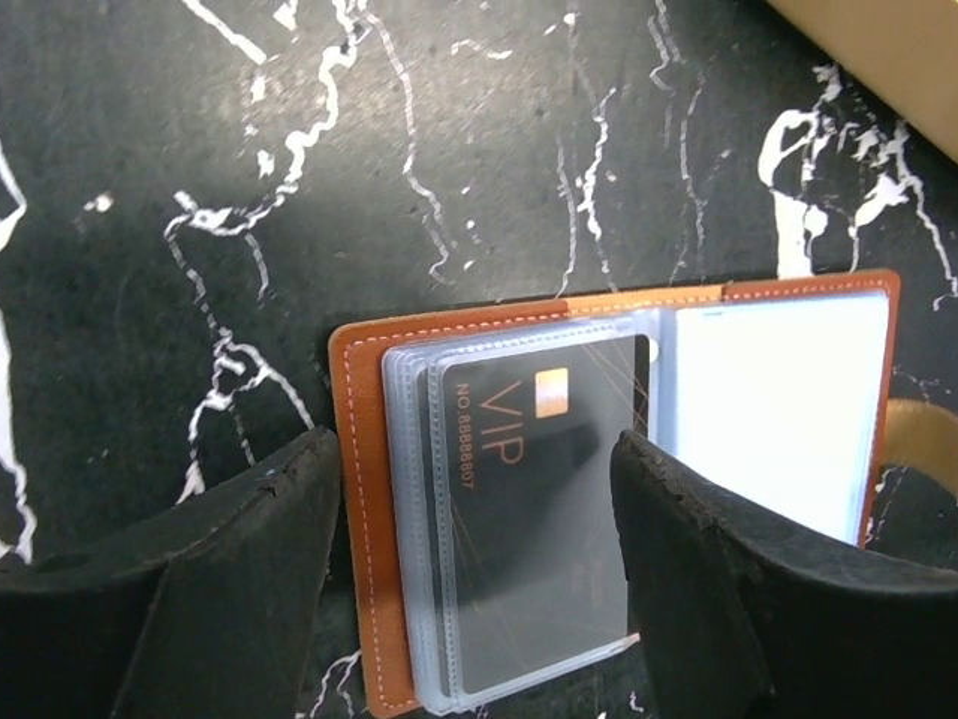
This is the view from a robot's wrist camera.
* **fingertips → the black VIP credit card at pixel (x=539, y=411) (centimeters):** 1.7
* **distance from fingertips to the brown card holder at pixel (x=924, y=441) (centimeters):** 15.5
